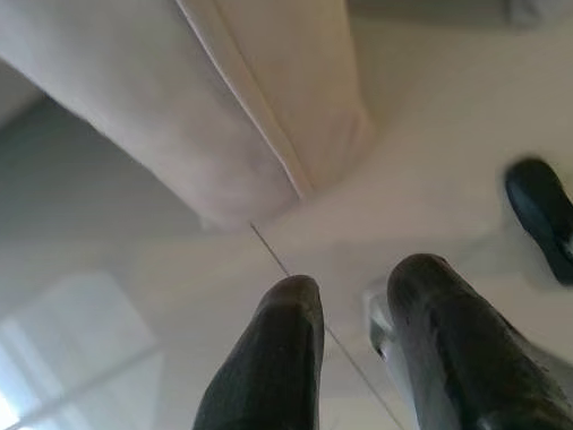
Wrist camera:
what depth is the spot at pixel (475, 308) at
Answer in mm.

70 mm

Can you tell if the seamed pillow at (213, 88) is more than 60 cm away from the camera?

no

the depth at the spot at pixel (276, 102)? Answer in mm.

376 mm

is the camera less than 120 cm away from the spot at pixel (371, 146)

yes

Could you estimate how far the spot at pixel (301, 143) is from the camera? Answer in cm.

45.6 cm

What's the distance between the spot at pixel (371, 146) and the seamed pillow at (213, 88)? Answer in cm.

37.1 cm

